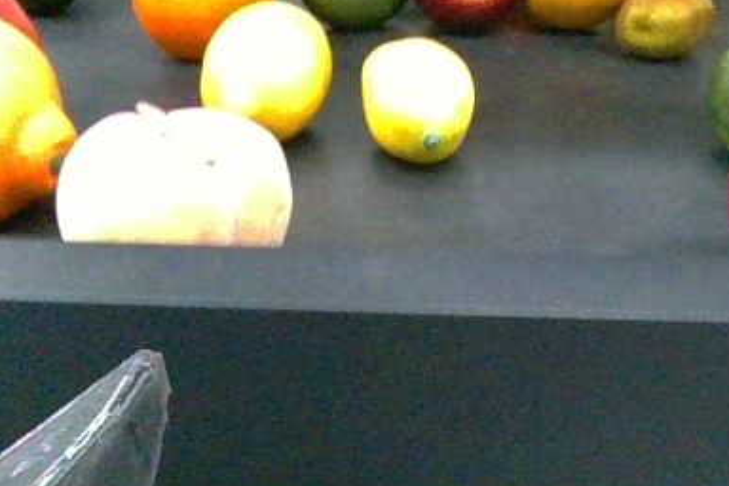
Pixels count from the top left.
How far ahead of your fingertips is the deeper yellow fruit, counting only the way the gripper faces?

28.5 centimeters

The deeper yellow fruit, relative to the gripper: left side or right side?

left

